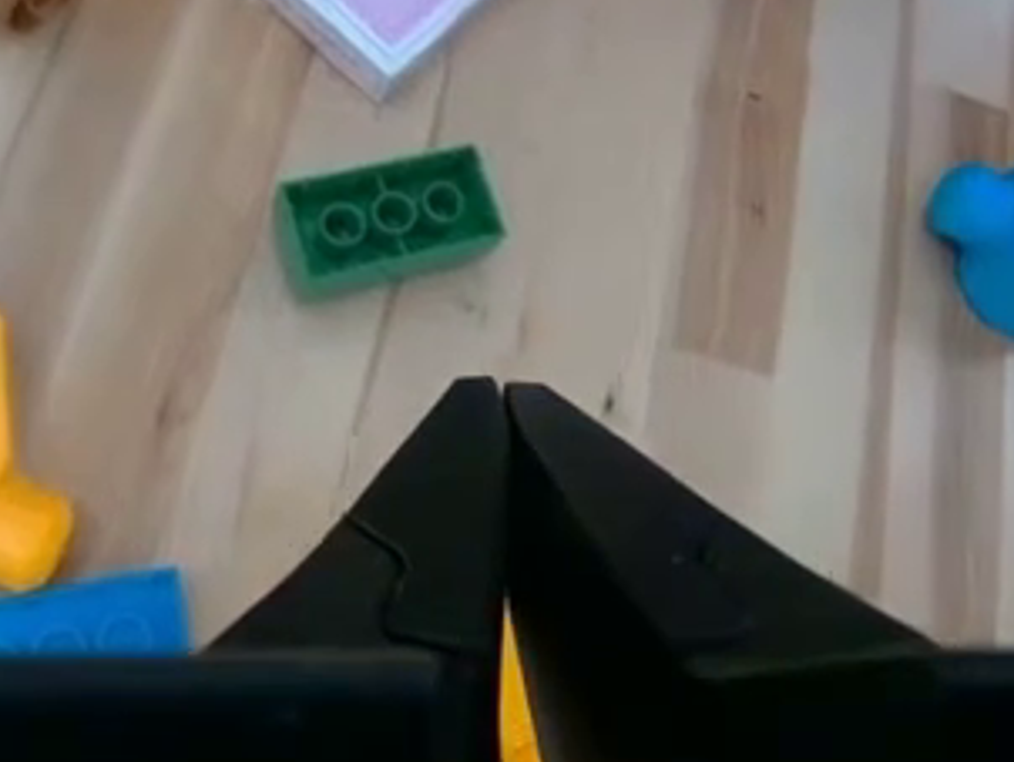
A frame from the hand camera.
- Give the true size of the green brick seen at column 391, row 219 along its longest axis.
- Maybe 6.8 cm.
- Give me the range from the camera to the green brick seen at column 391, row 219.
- Roughly 33.2 cm from the viewpoint.
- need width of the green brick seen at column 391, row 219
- I'd estimate 3.5 cm.
